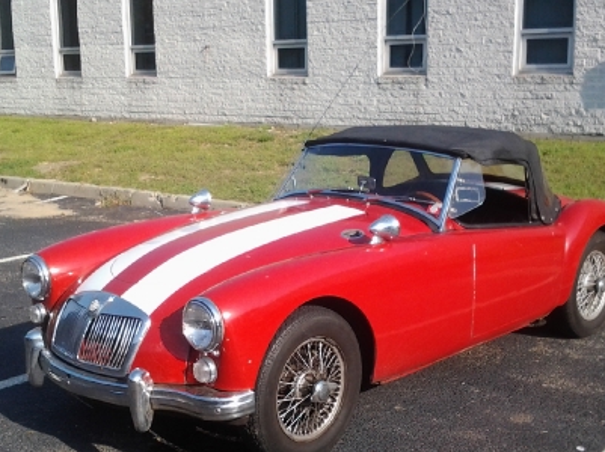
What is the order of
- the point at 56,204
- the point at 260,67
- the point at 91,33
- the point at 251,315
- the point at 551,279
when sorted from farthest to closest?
the point at 91,33, the point at 260,67, the point at 56,204, the point at 551,279, the point at 251,315

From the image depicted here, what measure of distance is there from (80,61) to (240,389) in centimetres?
1704

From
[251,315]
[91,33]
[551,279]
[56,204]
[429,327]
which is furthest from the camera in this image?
[91,33]

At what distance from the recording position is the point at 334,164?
5484 mm

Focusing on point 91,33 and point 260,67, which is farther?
point 91,33

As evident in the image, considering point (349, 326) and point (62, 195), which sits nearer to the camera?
point (349, 326)

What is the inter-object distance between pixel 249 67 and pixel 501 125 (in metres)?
5.14

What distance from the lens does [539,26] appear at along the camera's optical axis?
12883mm

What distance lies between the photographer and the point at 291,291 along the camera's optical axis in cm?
384

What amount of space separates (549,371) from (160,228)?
7.77 ft

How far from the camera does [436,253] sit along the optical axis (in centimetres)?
454

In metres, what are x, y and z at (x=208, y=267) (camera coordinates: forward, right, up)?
(4.19, -0.43, -0.19)

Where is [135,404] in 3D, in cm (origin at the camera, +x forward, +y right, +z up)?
(371, -68, -73)

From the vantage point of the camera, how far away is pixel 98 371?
4.01m

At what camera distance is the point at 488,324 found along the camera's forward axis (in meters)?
4.89

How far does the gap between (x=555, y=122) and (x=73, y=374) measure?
9.98 m

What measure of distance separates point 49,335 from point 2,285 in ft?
10.7

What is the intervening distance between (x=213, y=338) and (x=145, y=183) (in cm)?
910

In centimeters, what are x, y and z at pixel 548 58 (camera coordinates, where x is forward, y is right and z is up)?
(1285, 348, 238)

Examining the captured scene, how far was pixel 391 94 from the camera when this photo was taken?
569 inches

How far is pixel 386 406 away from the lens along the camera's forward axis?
469cm

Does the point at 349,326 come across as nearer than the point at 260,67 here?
Yes

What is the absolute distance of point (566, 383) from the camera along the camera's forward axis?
4944 millimetres
